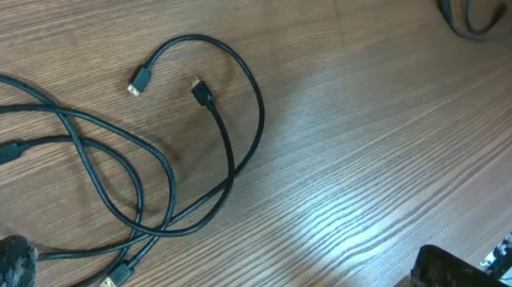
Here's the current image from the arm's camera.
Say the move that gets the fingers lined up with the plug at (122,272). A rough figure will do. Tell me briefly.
Go 9cm left and 20cm down.

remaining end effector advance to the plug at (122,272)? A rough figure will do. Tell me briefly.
18cm ahead.

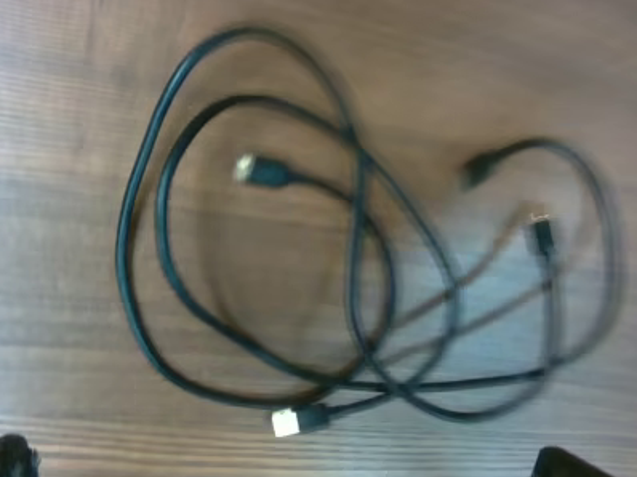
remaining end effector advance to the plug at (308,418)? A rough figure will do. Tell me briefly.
16cm ahead.

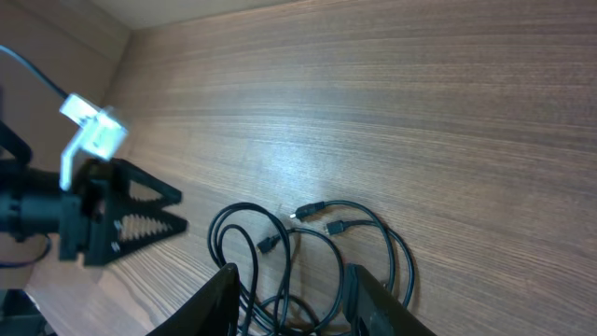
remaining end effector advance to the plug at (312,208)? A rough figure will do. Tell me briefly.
28cm ahead.

